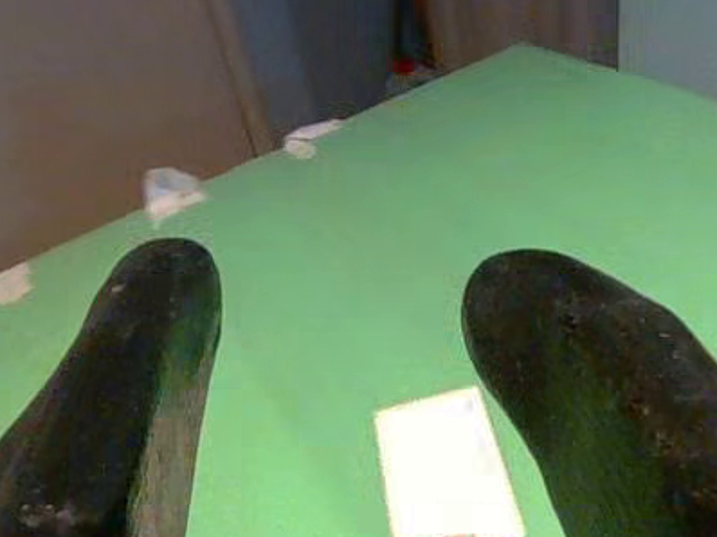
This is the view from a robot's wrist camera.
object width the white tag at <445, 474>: 5 centimeters
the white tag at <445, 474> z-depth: 33 centimeters
